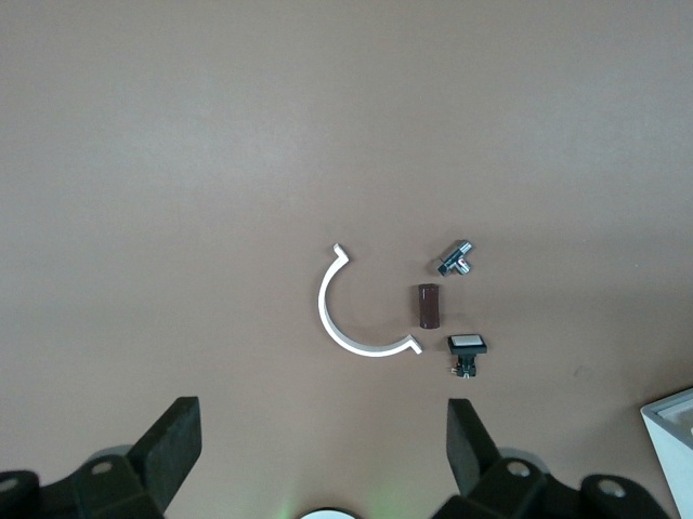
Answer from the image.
how much farther is the spot at (553, 430) compared to the spot at (462, 77)
Answer in a sentence.

With the spot at (462, 77) set to zero depth, the spot at (553, 430) sits at 9.0 centimetres.

Find the depth of the spot at (344, 323). Answer in a sentence.

Relative to the camera, the spot at (344, 323) sits at a depth of 63.1 centimetres.

Check if the spot at (70, 374) is closer to camera than the spot at (201, 83).

No.

Not the pixel distance, the real one: how far is the spot at (462, 77) from the spot at (553, 430)? Answer in a sentence.

The vector from the spot at (462, 77) to the spot at (553, 430) has a length of 54.6 centimetres.

Let me know the depth of the spot at (145, 142). Answer in a sentence.

The camera is separated from the spot at (145, 142) by 59.3 centimetres.

Depth to the spot at (471, 256), please. Answer in a sentence.

Along the camera's viewing axis, the spot at (471, 256) is 60.5 centimetres out.

